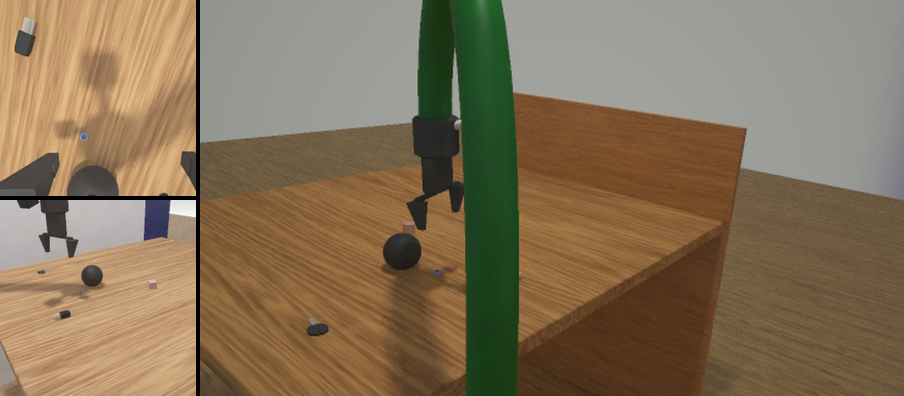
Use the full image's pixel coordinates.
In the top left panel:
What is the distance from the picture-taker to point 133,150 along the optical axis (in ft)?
0.89

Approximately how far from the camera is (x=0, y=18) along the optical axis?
24.5 centimetres

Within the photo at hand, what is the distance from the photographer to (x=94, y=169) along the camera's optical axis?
0.24m

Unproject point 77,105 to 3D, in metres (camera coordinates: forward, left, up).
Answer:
(0.262, 0.026, -0.011)

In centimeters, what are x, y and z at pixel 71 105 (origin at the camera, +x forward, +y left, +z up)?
(26.2, 3.4, -1.1)

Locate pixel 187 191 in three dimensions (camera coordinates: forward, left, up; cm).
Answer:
(28.0, -13.1, -13.7)

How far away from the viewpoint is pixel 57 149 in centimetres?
27.7

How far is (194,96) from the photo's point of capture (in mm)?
251

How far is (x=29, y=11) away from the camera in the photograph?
242mm

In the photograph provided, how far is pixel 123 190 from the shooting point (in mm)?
285

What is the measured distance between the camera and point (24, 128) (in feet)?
0.89

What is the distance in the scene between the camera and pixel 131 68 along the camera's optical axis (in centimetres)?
24.8
